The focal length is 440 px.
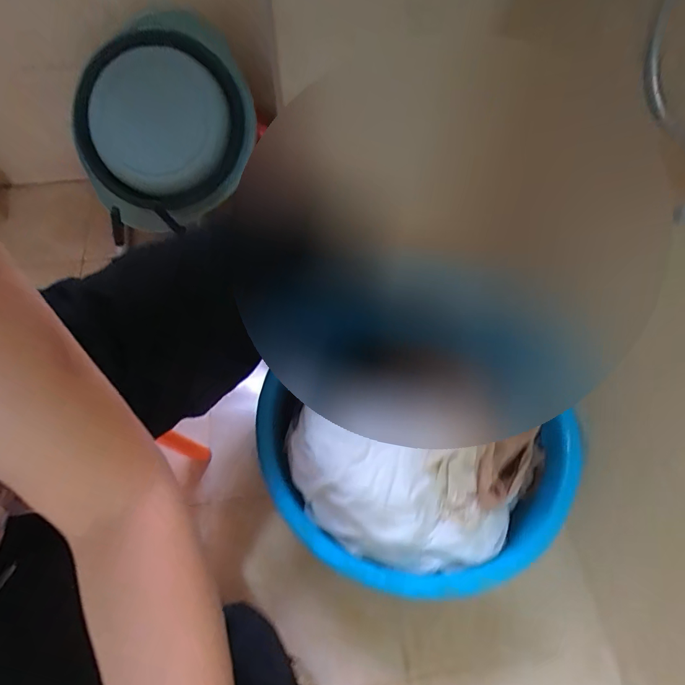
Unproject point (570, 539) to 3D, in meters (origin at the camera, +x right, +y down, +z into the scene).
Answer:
(0.377, 0.325, 0.725)

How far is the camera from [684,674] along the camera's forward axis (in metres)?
0.621

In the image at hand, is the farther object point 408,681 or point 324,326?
point 324,326

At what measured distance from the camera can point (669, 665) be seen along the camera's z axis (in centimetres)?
63.3

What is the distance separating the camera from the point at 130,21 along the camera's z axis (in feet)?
2.562

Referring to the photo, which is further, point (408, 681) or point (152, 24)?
point (152, 24)

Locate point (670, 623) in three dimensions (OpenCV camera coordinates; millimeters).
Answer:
(480, 412, 642)

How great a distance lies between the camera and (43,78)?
3.064 ft

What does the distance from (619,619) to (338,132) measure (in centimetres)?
90.7

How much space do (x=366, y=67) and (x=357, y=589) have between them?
76.5 centimetres

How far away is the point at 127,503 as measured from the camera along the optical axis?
237mm

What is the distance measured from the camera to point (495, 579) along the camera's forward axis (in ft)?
1.934

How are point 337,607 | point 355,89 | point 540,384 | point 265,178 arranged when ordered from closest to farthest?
point 355,89, point 540,384, point 337,607, point 265,178

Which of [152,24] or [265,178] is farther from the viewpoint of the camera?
[265,178]

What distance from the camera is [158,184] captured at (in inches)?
36.10

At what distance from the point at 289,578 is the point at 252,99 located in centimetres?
91.7

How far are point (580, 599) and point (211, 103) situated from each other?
109.9cm

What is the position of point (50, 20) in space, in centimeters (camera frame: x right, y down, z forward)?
(-56.8, -62.6, 85.2)

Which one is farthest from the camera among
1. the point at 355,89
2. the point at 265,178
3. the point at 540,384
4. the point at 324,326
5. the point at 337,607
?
the point at 265,178

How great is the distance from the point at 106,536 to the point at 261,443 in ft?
1.395

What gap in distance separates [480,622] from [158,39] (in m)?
1.142

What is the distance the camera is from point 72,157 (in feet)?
3.403

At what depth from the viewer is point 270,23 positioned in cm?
70.0
